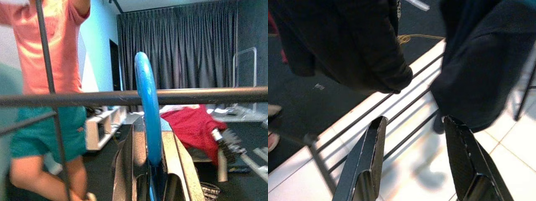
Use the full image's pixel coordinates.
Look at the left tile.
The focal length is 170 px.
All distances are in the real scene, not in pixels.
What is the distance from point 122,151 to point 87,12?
0.87 meters

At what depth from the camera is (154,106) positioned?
0.215 feet

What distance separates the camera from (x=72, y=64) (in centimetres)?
89.8

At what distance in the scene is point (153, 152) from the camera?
0.07 metres

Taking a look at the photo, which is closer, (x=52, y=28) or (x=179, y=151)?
(x=179, y=151)

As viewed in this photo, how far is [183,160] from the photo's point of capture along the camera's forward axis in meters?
0.07

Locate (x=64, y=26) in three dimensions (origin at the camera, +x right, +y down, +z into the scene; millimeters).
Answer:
(-328, -338, 791)

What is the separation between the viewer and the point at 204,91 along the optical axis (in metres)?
0.28

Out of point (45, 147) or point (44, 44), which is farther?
point (45, 147)

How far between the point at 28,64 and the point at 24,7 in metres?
0.26

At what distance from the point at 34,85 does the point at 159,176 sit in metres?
0.94

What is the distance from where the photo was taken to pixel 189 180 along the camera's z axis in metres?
0.06

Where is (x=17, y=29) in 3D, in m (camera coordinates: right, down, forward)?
(-0.545, -0.321, 0.783)

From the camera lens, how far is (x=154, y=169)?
0.07 meters

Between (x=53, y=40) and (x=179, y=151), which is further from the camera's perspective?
(x=53, y=40)

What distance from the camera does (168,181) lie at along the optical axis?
65mm

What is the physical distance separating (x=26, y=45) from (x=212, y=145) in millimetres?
1308

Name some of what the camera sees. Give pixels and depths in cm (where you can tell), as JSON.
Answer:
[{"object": "rail", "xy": [209, 95]}, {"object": "hook", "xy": [146, 108], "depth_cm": 6.6}]
